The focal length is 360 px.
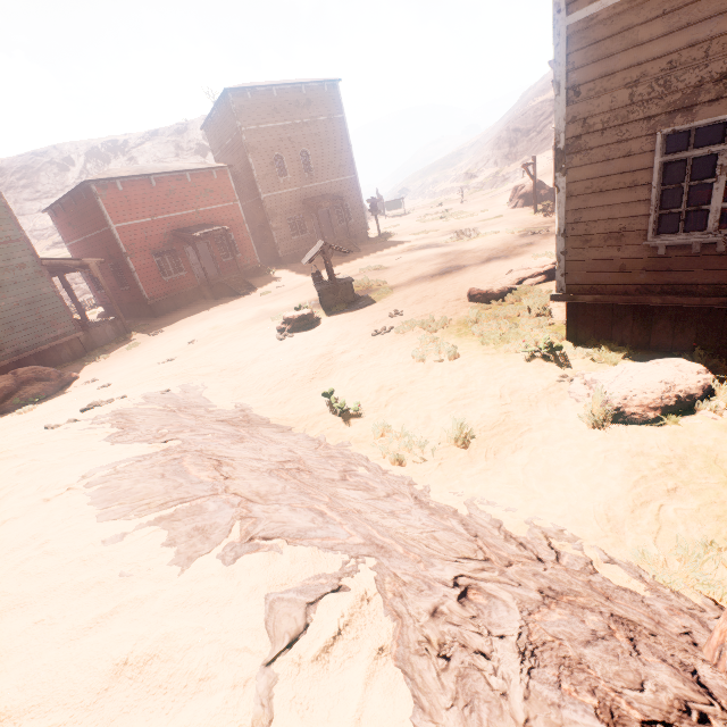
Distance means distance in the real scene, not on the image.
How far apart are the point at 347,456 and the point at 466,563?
298 centimetres

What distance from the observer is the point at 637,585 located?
2.76 m

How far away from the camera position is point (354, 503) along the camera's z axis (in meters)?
2.83

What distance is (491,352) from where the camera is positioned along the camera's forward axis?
298 inches

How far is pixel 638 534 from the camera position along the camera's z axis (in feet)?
11.5

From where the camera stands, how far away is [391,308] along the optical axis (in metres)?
12.0

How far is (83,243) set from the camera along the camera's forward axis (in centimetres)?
2155

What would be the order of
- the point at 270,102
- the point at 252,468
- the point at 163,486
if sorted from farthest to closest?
the point at 270,102 > the point at 252,468 > the point at 163,486

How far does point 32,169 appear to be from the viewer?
2185 inches

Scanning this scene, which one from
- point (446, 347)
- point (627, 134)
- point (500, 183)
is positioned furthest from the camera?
point (500, 183)

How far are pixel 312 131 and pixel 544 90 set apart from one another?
5779cm

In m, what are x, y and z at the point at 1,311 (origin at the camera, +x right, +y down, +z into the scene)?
(-13.77, -1.97, 13.84)

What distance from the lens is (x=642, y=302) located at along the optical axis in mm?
5898

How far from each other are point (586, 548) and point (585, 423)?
2.11m

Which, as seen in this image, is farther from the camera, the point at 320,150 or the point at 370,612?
the point at 320,150

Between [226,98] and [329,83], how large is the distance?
7.39m

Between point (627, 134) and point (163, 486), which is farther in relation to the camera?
point (627, 134)

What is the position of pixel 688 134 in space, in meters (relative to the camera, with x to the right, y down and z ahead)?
(4.41, -3.10, 4.93)

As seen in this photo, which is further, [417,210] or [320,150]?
[417,210]

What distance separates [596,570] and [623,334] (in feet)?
16.5

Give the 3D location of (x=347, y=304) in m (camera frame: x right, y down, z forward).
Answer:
(-0.62, -2.19, 13.63)

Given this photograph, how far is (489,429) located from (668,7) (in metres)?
5.74

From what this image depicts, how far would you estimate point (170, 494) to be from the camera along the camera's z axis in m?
2.05
